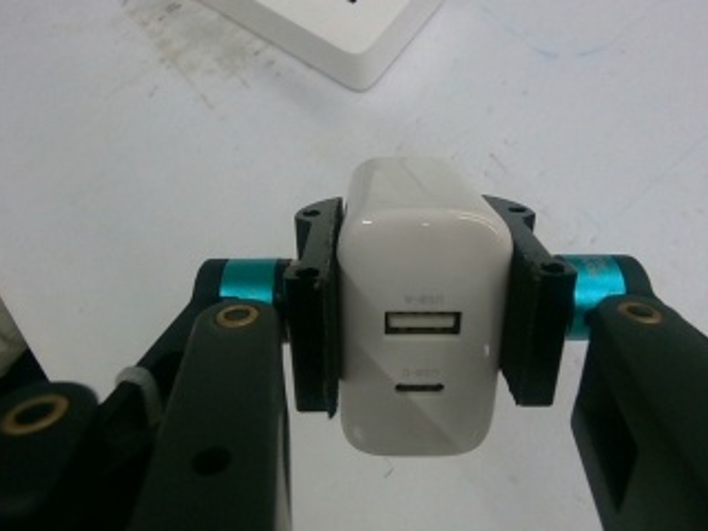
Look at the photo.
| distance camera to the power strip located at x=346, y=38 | 9 in. |
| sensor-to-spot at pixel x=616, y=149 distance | 10 in. |
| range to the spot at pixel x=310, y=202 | 10 in. |
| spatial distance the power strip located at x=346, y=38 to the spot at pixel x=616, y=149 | 6 in. |
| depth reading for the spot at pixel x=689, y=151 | 9 in. |
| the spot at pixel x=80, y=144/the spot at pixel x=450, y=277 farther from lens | The spot at pixel x=80, y=144. |
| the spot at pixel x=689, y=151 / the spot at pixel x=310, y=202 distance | 8 in. |
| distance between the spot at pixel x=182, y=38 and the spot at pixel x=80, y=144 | 3 in. |
